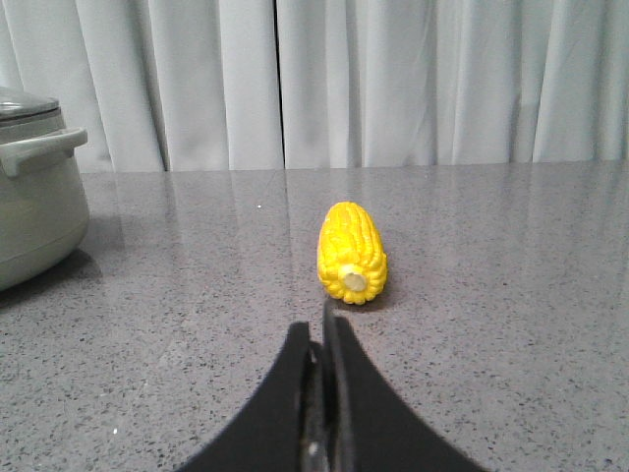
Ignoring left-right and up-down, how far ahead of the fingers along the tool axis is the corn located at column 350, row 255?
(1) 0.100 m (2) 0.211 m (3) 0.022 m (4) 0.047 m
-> (2) 0.211 m
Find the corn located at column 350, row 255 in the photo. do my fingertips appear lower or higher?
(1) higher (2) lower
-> (2) lower
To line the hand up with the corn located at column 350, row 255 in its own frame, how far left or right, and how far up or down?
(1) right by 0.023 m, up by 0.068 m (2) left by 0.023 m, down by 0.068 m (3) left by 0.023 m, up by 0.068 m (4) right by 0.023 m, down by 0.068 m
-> (4) right by 0.023 m, down by 0.068 m
